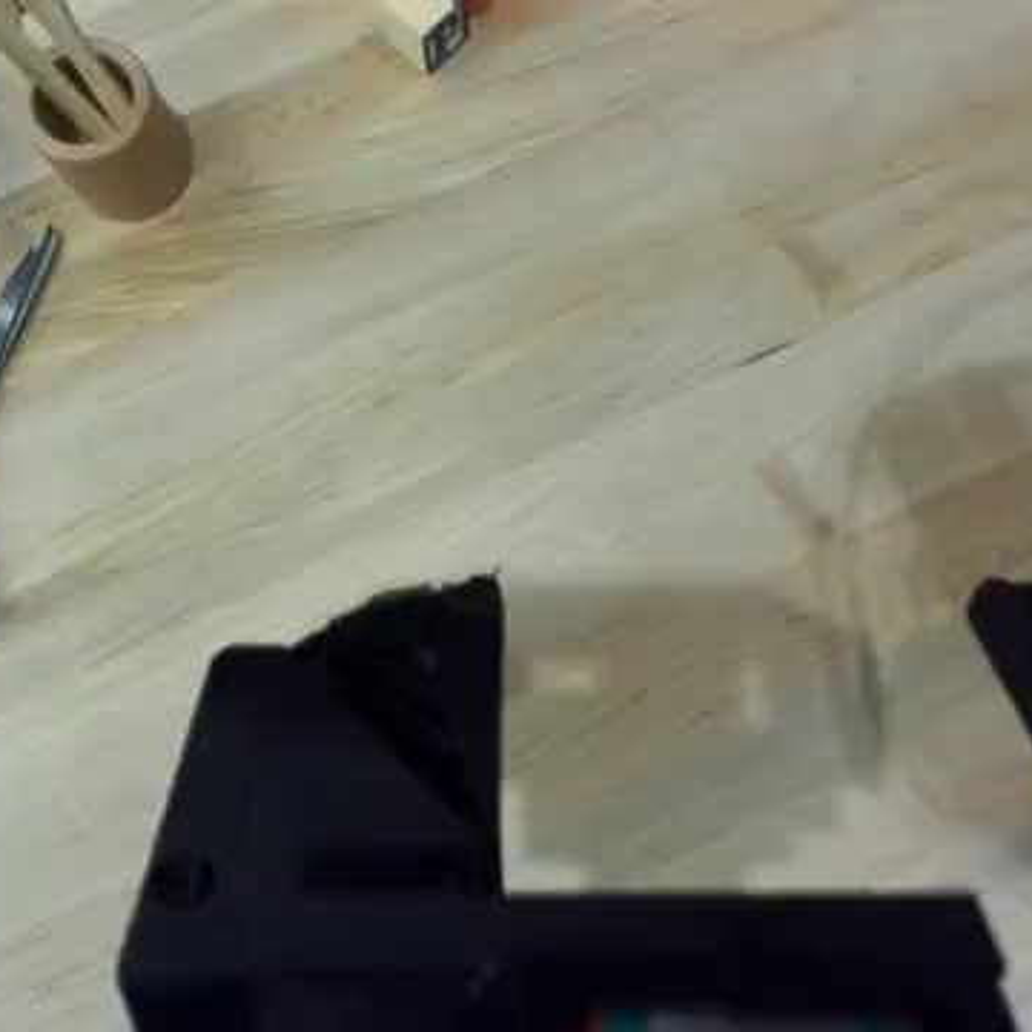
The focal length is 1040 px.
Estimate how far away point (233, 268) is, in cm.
49.5
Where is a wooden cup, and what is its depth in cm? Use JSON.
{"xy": [124, 170], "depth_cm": 46.3}
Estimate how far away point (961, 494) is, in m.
0.47
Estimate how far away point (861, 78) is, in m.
0.50
